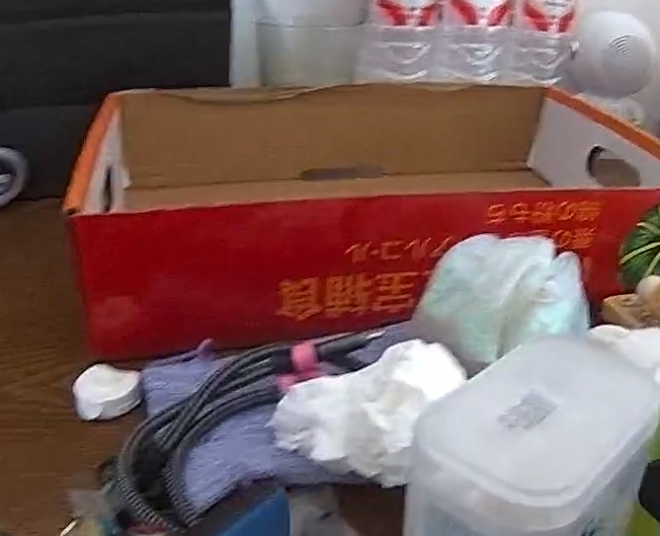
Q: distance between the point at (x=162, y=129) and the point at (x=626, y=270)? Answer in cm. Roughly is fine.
around 32 cm
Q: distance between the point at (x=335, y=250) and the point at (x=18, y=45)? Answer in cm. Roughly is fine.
around 31 cm
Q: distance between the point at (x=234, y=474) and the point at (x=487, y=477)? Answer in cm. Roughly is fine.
around 12 cm
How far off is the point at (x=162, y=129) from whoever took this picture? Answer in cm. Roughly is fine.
around 50 cm
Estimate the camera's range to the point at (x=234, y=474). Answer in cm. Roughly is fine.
around 24 cm
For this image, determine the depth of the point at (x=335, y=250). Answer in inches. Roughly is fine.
around 13 in
